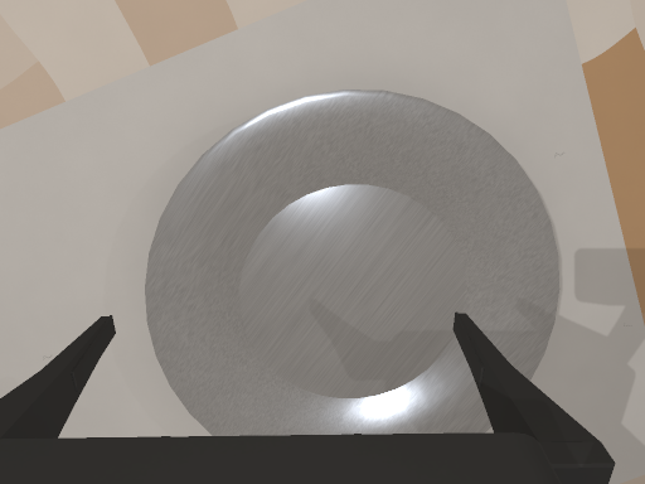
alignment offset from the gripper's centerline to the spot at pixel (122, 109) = Left by 3.4 inches and up by 1.7 inches.
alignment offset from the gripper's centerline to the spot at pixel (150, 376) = Left by 3.4 inches and down by 4.0 inches.
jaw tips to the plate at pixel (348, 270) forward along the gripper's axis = 4.4 inches.
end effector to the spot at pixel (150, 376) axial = 3.9 inches.
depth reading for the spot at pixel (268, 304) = 10.7 inches.
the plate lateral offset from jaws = Right by 1.1 inches.
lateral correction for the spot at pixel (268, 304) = Left.
